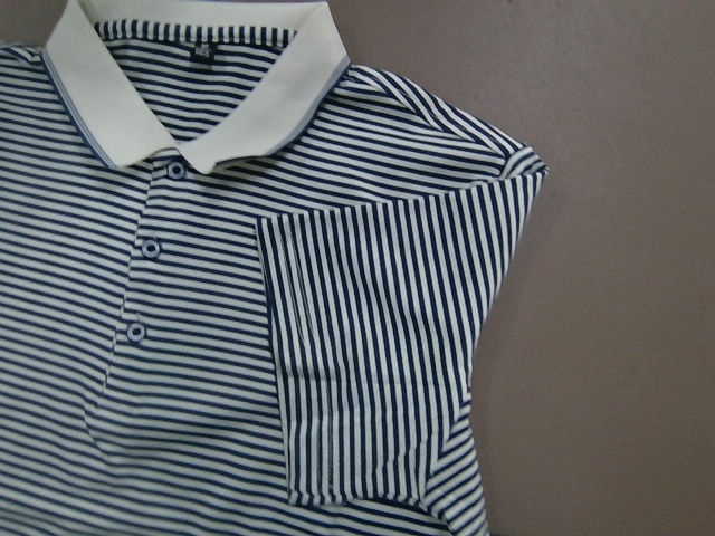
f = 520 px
Taking 0.6 m as the threshold, is point 496,168 beyond it from the camera?
Answer:
No
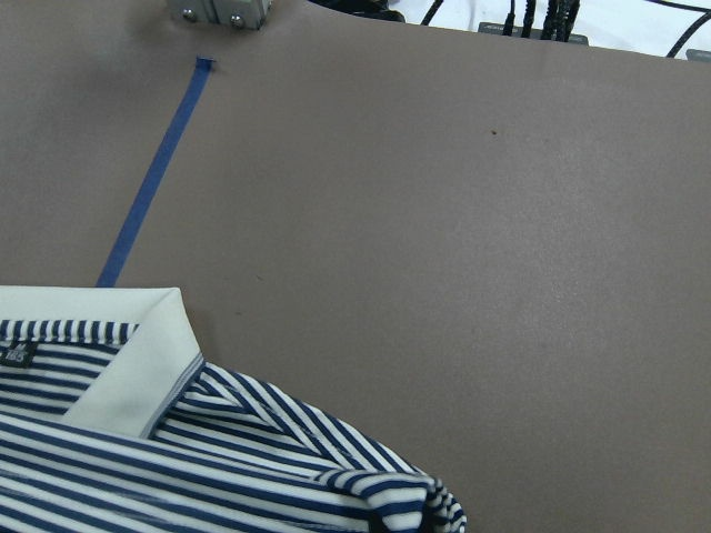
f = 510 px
Taking 0.5 m as the threshold, is point 330,465 beyond it from the camera?
Answer:
No
